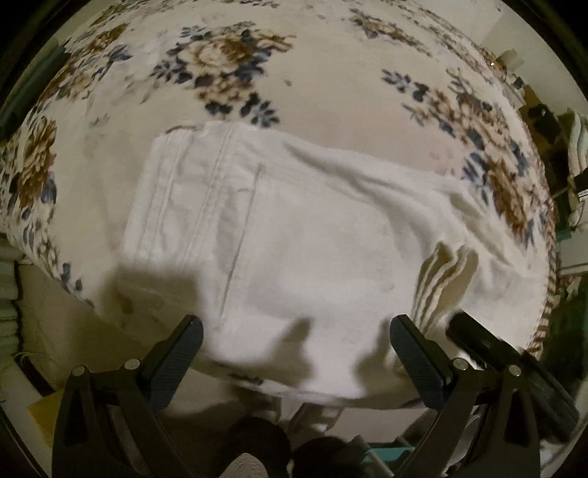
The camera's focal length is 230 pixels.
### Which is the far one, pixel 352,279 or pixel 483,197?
pixel 483,197

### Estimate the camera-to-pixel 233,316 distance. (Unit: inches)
6.3 inches

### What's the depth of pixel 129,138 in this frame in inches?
6.4 inches

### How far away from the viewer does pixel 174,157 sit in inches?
6.6 inches

